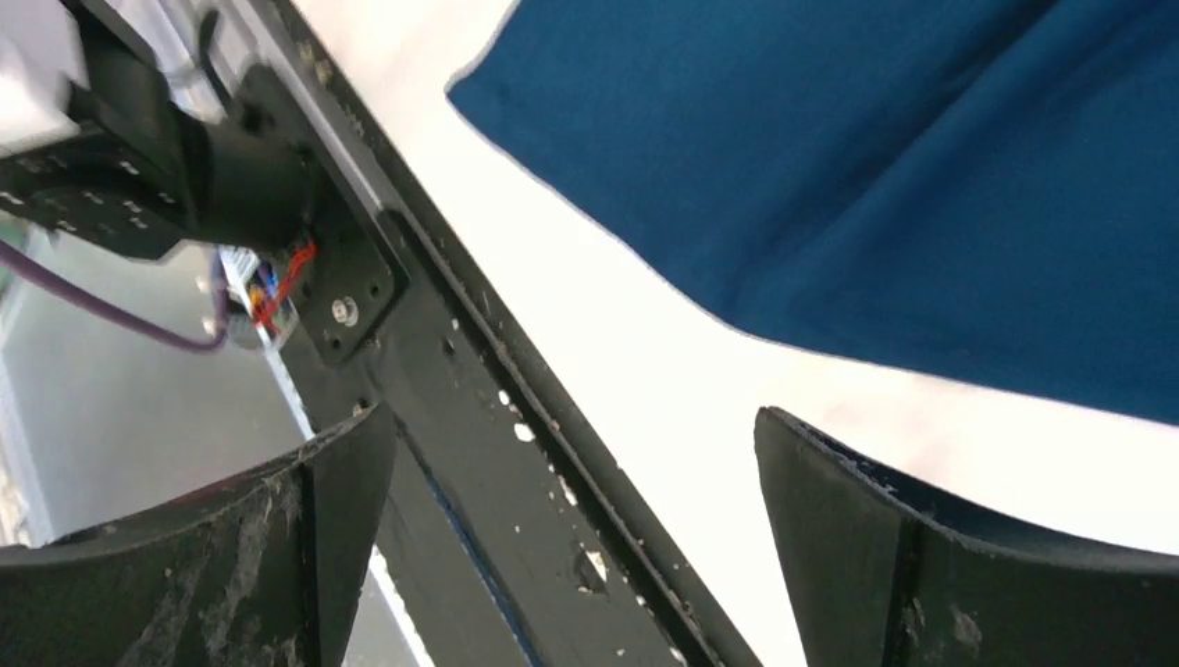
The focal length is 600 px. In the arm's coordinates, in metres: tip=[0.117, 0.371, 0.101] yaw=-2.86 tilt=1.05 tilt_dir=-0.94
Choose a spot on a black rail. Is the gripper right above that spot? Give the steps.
Black rail: at (460, 403)
Where the gripper would land: (696, 409)
Gap right in the image ≈ -0.115 m
Gap up in the image ≈ 0.000 m
Image right, in the arm's axes = (cos(yaw), sin(yaw)) = (cos(-2.86), sin(-2.86)) = (-0.961, -0.278)
Image up, in the arm's axes = (-sin(yaw), cos(yaw)) = (0.278, -0.961)
Move = gap right * image right + gap up * image up = -0.115 * (-0.961, -0.278) + 0.000 * (0.278, -0.961) = (0.111, 0.032) m
New position = tip + move = (0.117, 0.371) + (0.111, 0.032) = (0.228, 0.403) m
Distance to move = sqrt(0.111^2 + 0.032^2) = 0.116 m
Lined up (within 0.02 m)? 0.116 >= 0.02, so no
